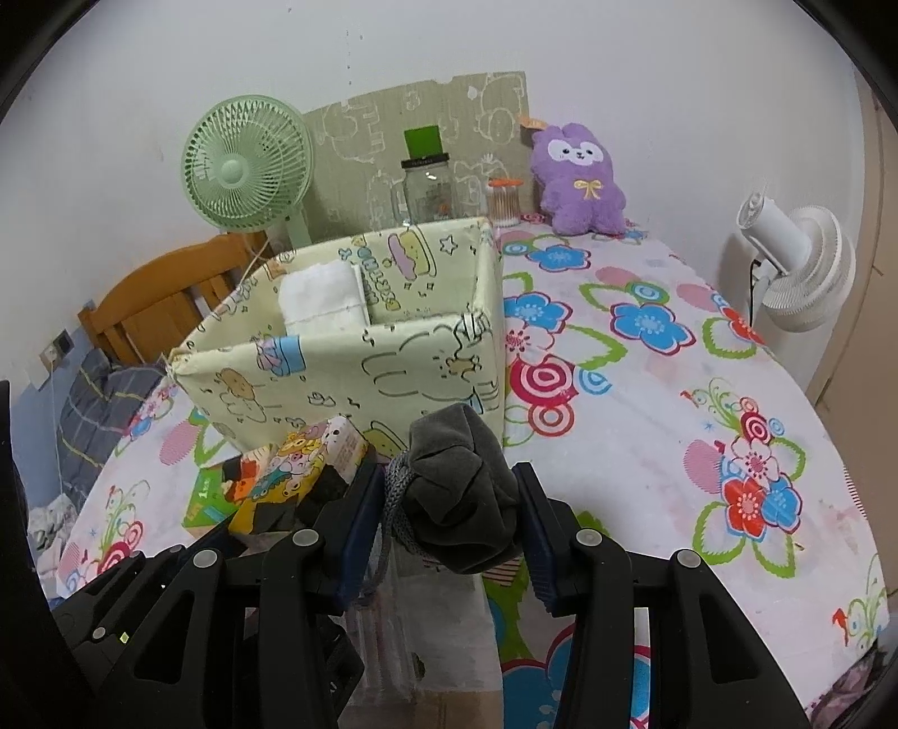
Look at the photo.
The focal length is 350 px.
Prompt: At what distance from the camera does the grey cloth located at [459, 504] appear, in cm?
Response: The grey cloth located at [459, 504] sits about 10 cm away.

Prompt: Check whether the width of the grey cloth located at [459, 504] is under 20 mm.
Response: no

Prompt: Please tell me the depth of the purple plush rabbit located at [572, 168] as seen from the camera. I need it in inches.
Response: It's roughly 16 in from the lens.

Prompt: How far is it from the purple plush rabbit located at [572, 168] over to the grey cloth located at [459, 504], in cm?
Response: It comes to 51 cm.

